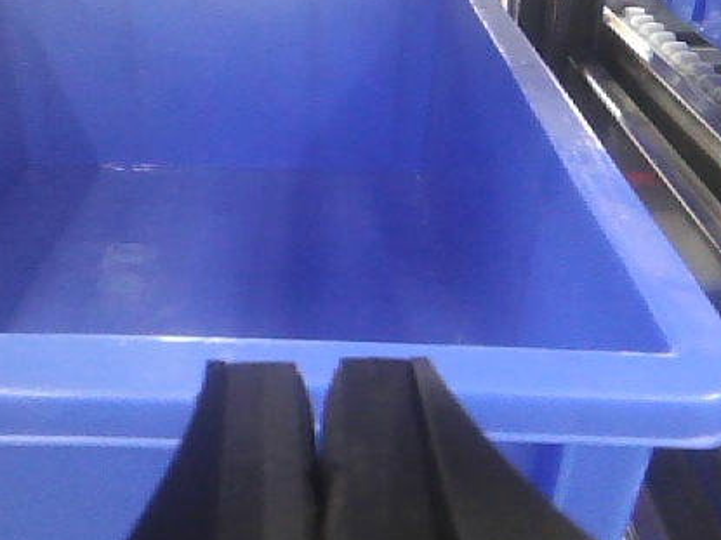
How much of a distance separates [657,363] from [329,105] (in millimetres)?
459

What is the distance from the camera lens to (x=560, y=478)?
0.224 m

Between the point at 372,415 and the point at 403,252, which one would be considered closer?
the point at 372,415

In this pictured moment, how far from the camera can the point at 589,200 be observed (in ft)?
0.932

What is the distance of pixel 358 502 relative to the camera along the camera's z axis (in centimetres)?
8.6

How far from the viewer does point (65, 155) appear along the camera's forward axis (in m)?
0.650

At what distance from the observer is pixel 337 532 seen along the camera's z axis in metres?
0.082

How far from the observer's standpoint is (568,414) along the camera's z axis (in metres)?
0.204

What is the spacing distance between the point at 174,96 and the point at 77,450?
1.491 ft

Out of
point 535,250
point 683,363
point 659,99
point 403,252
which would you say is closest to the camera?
point 683,363

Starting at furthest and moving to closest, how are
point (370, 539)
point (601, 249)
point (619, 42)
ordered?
point (619, 42), point (601, 249), point (370, 539)

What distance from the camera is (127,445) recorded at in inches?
7.85

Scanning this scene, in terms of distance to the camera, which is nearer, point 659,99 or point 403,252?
point 403,252

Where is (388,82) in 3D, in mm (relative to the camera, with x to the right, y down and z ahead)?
(21, -139, 628)

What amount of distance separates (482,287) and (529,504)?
14.44 inches

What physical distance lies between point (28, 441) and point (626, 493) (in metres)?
0.149

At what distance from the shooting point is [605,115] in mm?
841

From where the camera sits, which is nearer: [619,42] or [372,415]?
[372,415]

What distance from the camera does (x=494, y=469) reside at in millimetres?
90

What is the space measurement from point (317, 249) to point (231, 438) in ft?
1.545

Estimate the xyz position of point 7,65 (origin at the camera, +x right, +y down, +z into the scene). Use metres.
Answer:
(-0.254, -0.147, 0.601)

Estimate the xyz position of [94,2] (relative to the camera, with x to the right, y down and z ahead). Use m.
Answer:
(-0.190, -0.191, 0.595)
